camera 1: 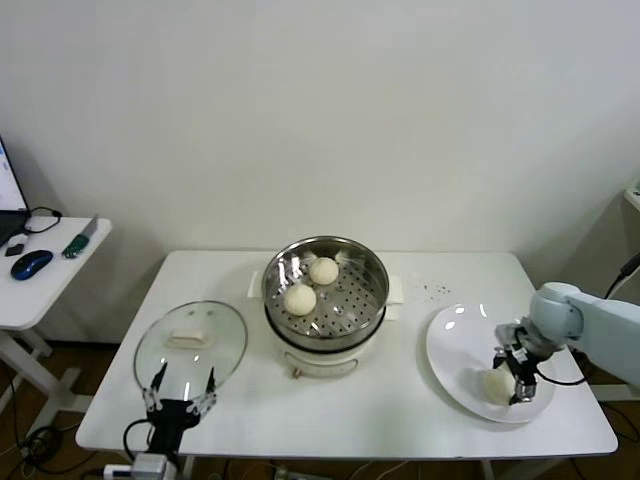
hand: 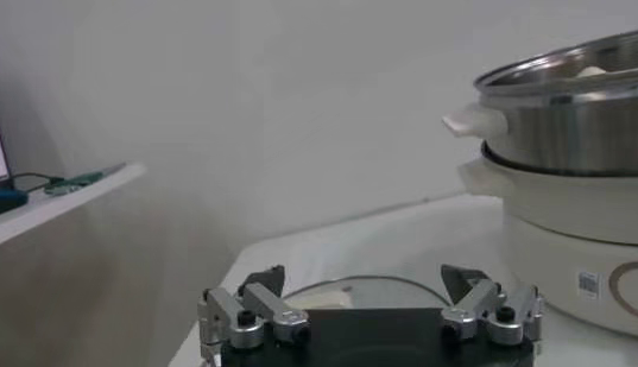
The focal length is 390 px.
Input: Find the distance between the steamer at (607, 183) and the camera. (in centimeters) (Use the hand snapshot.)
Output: 26.4
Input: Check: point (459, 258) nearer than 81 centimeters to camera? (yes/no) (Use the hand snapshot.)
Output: yes
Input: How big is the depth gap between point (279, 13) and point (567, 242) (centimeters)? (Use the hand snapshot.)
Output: 33.6
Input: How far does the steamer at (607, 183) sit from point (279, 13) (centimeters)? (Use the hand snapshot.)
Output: 54.7
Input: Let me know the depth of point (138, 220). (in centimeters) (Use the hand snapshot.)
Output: 78.9
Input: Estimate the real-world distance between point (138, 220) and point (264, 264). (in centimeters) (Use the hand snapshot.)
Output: 30.3
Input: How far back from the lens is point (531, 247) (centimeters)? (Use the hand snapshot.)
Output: 35.3
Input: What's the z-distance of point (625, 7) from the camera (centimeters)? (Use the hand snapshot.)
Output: 57.8
